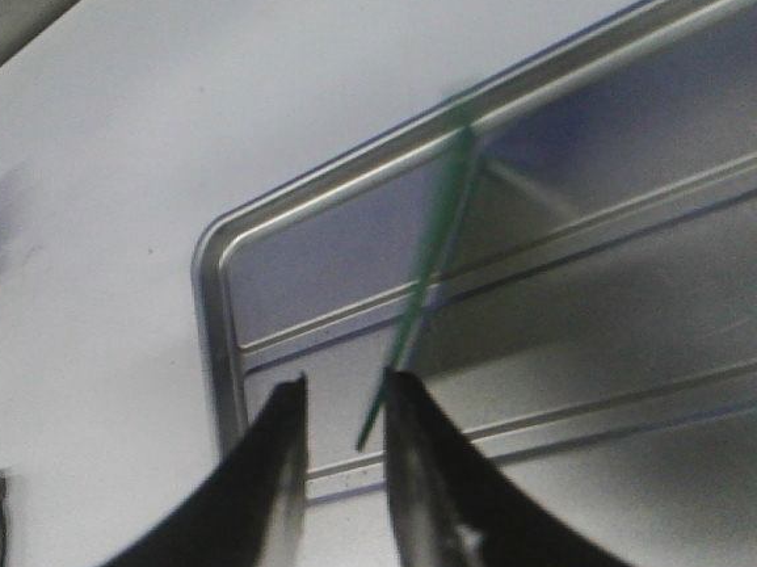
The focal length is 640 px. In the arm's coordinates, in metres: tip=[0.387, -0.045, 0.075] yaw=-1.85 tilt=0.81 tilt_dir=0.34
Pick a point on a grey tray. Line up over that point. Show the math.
Grey tray: at (592, 310)
Spot straight below the gripper: (485, 424)
Error right in the image ≈ 0.030 m
Error up in the image ≈ 0.027 m
Image right, in the arm's axes = (cos(yaw), sin(yaw)) = (cos(-1.85), sin(-1.85)) = (-0.276, -0.961)
Image up, in the arm's axes = (-sin(yaw), cos(yaw)) = (0.961, -0.276)
Move = error right · image right + error up · image up = 0.030 · (-0.276, -0.961) + 0.027 · (0.961, -0.276) = (0.018, -0.036) m
Target = tip + move = (0.387, -0.045) + (0.018, -0.036) = (0.405, -0.081) m
Length of the move = √(0.018² + (-0.036)²) = 0.040 m
Already lined up (within 0.02 m)? 0.040 ≥ 0.02, so no
